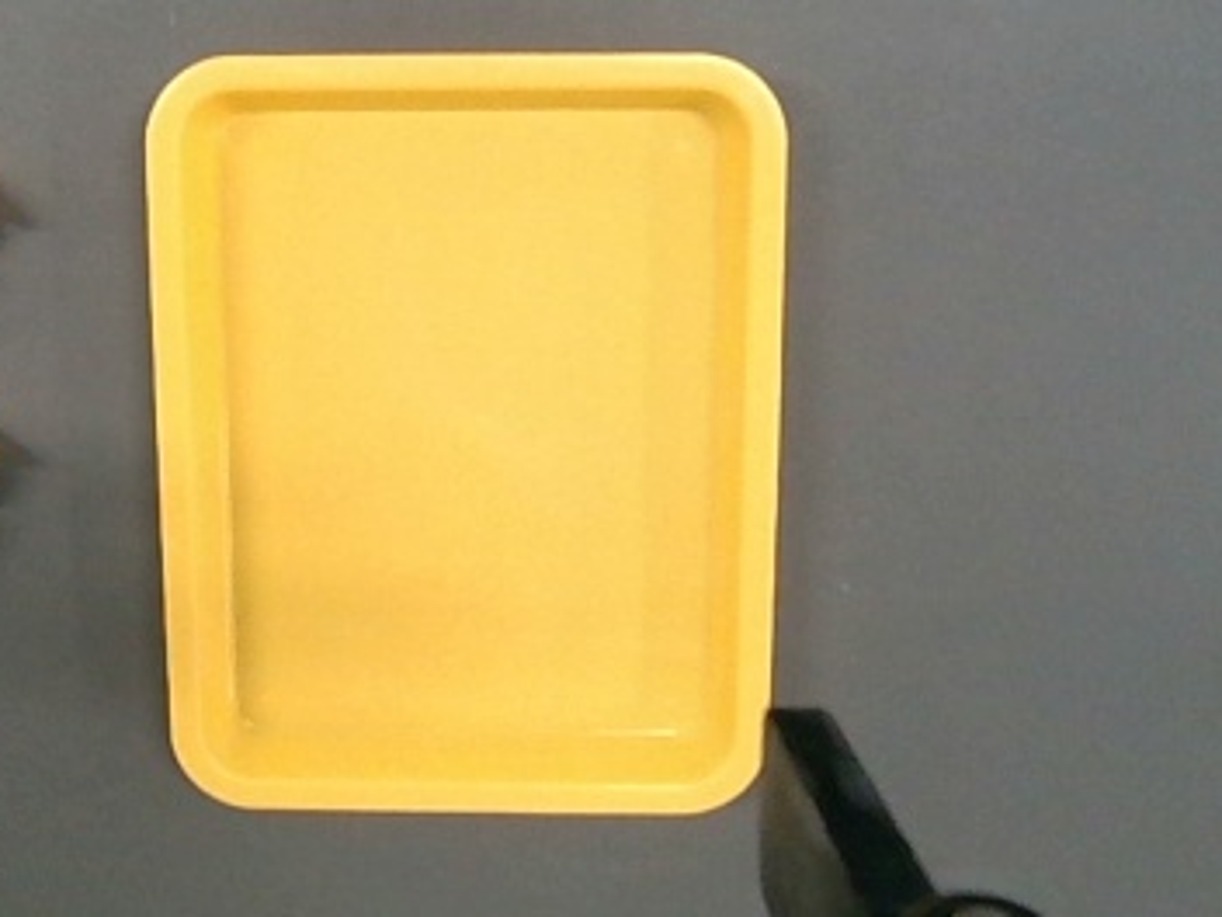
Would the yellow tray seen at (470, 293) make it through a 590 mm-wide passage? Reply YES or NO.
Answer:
YES
